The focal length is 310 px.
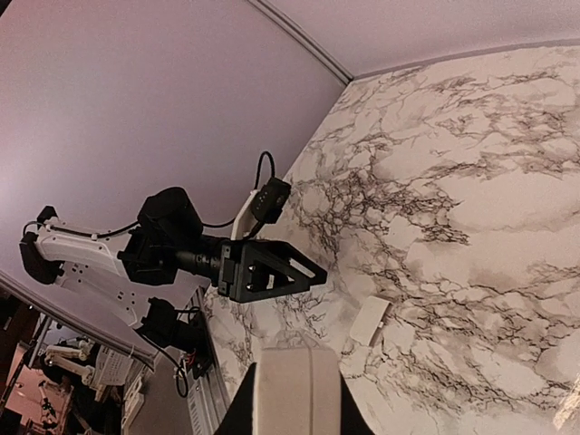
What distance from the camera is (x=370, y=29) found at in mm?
595

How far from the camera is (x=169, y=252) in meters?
0.403

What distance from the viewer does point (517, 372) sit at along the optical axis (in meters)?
0.176

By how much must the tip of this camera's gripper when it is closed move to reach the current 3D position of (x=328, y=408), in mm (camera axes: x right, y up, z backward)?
(8, 9, 35)

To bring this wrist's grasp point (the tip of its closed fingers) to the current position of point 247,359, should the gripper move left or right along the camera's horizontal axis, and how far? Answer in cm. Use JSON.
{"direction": "left", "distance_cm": 6.0}

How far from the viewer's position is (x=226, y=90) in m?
0.752

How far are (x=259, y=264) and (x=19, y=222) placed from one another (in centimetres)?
72.6

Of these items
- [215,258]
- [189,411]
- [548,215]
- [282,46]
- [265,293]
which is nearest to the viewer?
[548,215]

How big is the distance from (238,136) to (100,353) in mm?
1087

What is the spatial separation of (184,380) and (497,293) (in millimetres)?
626

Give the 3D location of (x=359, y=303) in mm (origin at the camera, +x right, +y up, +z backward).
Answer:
(93, -107, -363)

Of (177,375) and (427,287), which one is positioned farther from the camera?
(177,375)

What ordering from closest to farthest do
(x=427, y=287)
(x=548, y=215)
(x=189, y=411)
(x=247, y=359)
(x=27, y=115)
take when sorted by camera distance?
(x=548, y=215), (x=427, y=287), (x=247, y=359), (x=189, y=411), (x=27, y=115)

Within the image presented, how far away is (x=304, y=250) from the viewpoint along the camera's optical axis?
0.525m

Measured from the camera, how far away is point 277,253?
395 mm

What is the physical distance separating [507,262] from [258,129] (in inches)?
26.94

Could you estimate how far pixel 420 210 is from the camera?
362 millimetres

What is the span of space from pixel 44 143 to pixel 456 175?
0.862 m

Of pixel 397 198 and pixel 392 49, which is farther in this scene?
pixel 392 49

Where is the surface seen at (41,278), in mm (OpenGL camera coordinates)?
(-441, -115, -444)

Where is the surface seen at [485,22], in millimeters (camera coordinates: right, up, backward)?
(333, 317, -370)

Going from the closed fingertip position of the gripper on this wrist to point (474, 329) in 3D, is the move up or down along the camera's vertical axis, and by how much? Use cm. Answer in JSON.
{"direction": "down", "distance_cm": 5.0}

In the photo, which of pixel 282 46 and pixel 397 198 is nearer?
pixel 397 198

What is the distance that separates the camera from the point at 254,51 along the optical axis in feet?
2.478

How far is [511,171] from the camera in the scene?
10.76 inches

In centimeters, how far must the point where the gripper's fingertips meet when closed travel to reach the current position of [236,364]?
45.7

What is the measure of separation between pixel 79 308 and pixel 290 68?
2.962 ft
